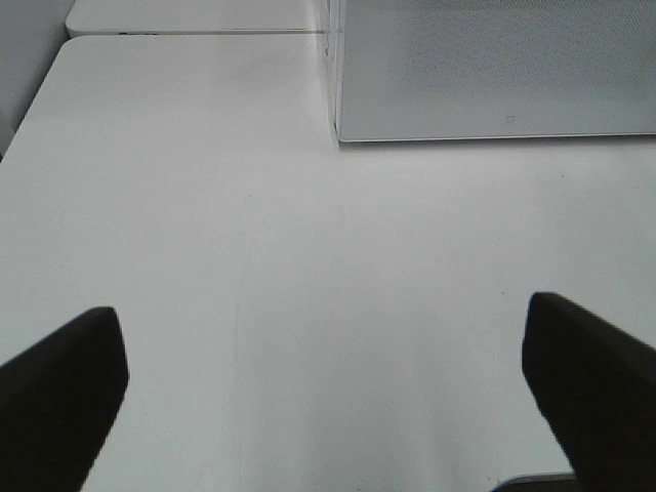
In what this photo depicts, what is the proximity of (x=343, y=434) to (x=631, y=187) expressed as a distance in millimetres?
387

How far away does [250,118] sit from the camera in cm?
59.4

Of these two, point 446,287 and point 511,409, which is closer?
point 511,409

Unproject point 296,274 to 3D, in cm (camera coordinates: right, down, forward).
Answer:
(-2.6, 4.5, 44.6)

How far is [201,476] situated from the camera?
0.337 metres

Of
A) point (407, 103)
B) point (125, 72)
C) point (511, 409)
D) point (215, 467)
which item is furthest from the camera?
point (125, 72)

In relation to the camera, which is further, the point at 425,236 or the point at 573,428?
the point at 425,236

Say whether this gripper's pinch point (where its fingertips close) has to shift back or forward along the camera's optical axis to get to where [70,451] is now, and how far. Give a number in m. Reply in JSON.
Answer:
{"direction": "back", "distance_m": 0.023}

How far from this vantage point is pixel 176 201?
50.5cm

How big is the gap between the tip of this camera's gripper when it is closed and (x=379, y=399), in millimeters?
272

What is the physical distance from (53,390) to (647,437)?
3.98 inches

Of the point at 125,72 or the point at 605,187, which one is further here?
the point at 125,72

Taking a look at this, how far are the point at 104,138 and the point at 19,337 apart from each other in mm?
247

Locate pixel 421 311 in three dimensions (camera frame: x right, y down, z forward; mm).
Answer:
(80, 73, 421)

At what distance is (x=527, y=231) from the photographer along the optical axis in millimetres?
479

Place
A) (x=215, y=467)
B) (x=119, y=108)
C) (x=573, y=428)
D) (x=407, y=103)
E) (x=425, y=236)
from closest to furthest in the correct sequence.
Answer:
(x=573, y=428)
(x=215, y=467)
(x=425, y=236)
(x=407, y=103)
(x=119, y=108)

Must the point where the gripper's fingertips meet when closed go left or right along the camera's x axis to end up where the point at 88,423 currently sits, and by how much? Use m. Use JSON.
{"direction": "left", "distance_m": 0.049}

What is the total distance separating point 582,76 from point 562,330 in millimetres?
473

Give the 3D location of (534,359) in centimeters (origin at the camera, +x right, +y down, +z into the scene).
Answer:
(4.8, 3.1, 11.8)

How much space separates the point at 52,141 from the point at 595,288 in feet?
1.856

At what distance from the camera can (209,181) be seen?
0.522m

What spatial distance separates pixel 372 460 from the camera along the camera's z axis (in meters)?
0.344

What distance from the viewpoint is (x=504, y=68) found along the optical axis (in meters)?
0.488

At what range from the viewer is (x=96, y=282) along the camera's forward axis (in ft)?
1.440

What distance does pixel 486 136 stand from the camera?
21.70 inches

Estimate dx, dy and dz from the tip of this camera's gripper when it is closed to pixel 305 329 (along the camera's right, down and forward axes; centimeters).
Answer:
(-1.6, 5.4, 28.9)

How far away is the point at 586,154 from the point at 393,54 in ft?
0.818
